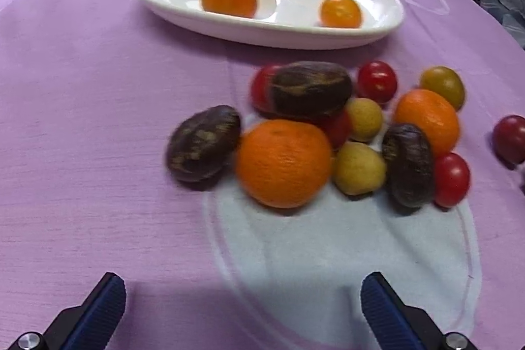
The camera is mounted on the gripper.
Prompt: Is the x-value of the orange seen at (282,159) larger than that of the green-brown fruit seen at (203,143) in the image?
Response: Yes.

Prompt: Once the image is turned upside down by a half-turn rotation, is the orange seen at (282,159) on the right or left of the green-brown fruit seen at (203,143)?
Response: Left.

